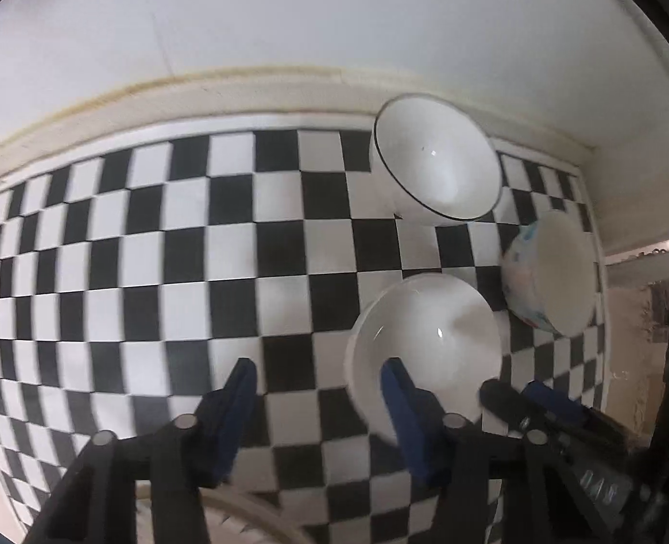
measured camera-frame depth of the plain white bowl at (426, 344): 22.3 cm
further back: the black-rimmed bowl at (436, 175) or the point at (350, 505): The black-rimmed bowl at (436, 175)
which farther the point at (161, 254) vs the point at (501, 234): The point at (501, 234)
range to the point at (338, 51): 20.6 cm
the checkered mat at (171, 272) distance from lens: 20.2 cm
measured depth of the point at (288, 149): 24.3 cm
